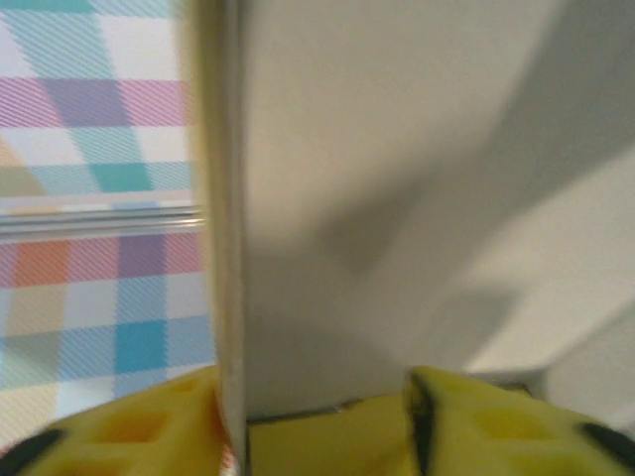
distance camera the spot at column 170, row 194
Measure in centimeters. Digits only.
73.9
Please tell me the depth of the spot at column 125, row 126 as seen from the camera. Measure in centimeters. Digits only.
55.8
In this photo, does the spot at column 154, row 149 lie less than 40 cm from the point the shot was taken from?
no
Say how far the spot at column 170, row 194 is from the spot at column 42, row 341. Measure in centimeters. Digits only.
33.5
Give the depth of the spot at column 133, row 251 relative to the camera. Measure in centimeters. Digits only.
75.9
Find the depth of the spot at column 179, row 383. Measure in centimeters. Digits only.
8.2
